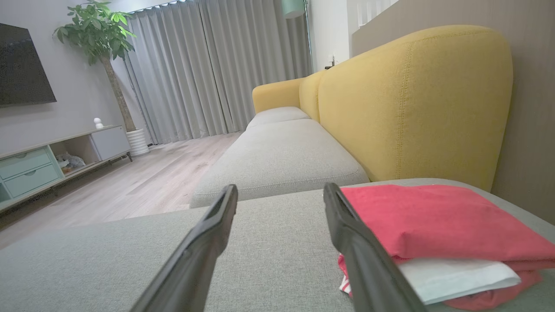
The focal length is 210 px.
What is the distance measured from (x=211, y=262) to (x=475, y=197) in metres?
0.326

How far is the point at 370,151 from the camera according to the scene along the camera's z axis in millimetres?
684

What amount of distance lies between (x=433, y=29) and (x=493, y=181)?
448 mm

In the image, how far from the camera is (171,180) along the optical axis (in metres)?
1.827

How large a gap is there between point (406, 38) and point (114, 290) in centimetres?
77.2

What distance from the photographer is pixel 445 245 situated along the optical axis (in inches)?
7.70

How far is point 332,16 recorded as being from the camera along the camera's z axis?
1.902 meters

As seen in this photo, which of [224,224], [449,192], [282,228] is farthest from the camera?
[282,228]

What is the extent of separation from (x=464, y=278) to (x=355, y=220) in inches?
7.43

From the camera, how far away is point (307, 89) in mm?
1963

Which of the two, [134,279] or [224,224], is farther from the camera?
[134,279]

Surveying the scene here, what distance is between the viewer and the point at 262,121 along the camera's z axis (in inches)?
73.03

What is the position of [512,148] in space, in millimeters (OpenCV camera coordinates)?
(601, -62, 516)

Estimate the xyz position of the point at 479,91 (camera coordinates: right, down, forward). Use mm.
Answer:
(474, -192, 480)

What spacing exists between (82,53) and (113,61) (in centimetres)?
57.1

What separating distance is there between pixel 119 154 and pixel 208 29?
7.346 ft

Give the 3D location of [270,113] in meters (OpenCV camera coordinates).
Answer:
(-0.072, -0.622, 2.219)

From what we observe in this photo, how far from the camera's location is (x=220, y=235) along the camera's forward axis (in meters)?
0.085

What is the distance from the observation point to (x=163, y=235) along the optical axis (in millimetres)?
368

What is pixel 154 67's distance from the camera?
3379 millimetres

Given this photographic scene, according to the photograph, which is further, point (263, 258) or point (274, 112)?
point (274, 112)

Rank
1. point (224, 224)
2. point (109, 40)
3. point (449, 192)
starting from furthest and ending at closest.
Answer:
point (109, 40), point (449, 192), point (224, 224)
